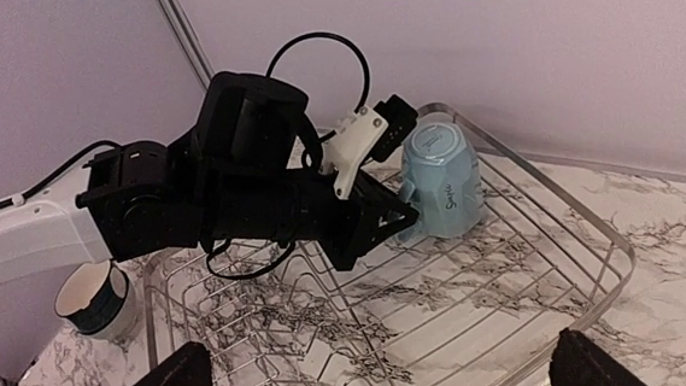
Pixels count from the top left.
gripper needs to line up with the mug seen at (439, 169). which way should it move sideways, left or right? right
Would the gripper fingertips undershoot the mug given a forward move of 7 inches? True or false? True.
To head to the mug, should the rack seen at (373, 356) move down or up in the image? up
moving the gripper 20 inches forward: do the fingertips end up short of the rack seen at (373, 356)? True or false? False.
